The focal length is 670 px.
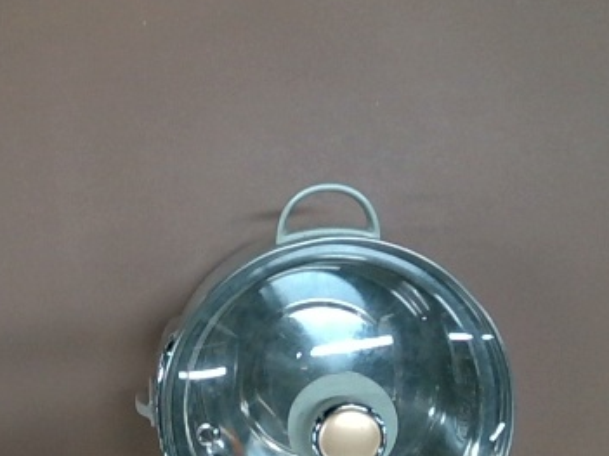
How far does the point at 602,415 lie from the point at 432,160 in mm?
273

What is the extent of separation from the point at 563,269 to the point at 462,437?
194 millimetres

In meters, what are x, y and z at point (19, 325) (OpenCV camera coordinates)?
(-0.247, 0.084, 0.556)

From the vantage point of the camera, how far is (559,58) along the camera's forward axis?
607 mm

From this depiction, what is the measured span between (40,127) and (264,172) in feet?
0.636

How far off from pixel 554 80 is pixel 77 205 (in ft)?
1.379

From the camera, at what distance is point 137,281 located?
567 mm

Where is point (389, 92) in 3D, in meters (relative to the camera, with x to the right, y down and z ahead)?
(0.070, -0.113, 0.592)

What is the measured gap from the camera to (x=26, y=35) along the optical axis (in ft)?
1.840

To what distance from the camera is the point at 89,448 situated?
0.560 metres

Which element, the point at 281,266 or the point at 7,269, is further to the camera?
the point at 7,269

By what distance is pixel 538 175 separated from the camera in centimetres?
60.4

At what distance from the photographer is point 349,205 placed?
0.587 m

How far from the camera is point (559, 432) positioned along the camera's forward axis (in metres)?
0.604

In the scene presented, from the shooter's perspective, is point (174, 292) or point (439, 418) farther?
point (174, 292)

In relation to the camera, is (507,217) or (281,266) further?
(507,217)

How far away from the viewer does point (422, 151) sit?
23.39 inches

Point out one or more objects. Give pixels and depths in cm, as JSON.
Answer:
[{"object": "pot", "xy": [335, 425], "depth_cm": 40.4}]
